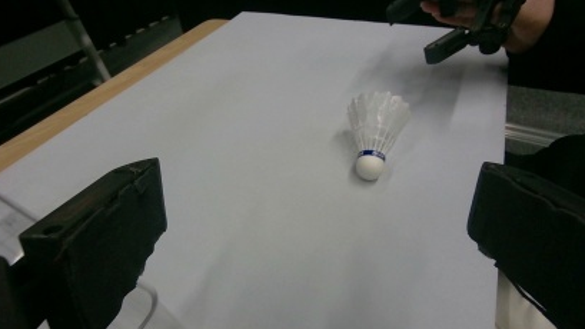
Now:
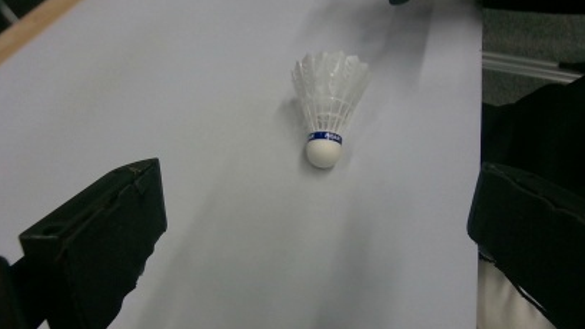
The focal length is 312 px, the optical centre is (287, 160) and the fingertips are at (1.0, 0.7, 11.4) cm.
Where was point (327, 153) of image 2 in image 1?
[373, 167]
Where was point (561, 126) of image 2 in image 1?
[576, 164]
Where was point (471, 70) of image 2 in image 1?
[495, 119]
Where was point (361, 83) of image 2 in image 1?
[403, 118]
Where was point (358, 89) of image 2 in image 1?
[400, 122]
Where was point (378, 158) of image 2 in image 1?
[414, 177]
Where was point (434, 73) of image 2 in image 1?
[463, 119]
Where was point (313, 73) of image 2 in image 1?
[366, 107]
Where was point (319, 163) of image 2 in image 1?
[366, 175]
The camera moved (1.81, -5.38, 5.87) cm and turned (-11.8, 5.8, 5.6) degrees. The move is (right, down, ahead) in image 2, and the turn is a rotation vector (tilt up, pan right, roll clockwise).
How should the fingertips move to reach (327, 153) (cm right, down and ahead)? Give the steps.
Match in image 1: (373, 167)
Lens distortion: small
Corrected for the turn = (373, 167) rotated by (11.8, -5.8, -5.6) degrees = (338, 96)
Disparity in y = 96 - 153 = -57 px
Pixels from centre = 96 - 160 = -64 px
Depth = (focal length * move down - pixels from centre * move ahead) / disparity = (312 * (-5.38) - (-64) * 5.87) / (-57) = (-1678.56 - (-375.68)) / (-57) = -1302.88 / (-57) = 22.9 cm
Right of the camera = (x - centre x) * depth / focal length = (327 - 287) * 22.9 / 312 = 2.9 cm
Down from the camera = (y - centre y) * depth / focal length = (153 - 160) * 22.9 / 312 = -0.5 cm
From the fingertips = (right, down, depth) - fingertips = (2.9, -0.5, 22.9) - (1.0, 0.7, 11.4) = (1.9, -1.2, 11.5) cm
Between the fingers? no
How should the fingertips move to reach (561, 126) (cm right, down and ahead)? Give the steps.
Match in image 1: (576, 164)
Lens distortion: small
Corrected for the turn = (576, 164) rotated by (11.8, -5.8, -5.6) degrees = (525, 76)
Disparity in y = 76 - 126 = -50 px
Pixels from centre = 76 - 160 = -84 px
Depth = (focal length * move down - pixels from centre * move ahead) / disparity = (312 * (-5.38) - (-84) * 5.87) / (-50) = (-1678.56 - (-493.08)) / (-50) = -1185.48 / (-50) = 23.7 cm
Right of the camera: about 21.1 cm
Down from the camera: about -2.6 cm
From the fingertips = (right, down, depth) - fingertips = (21.1, -2.6, 23.7) - (1.0, 0.7, 11.4) = (20.1, -3.3, 12.3) cm
Between the fingers? no
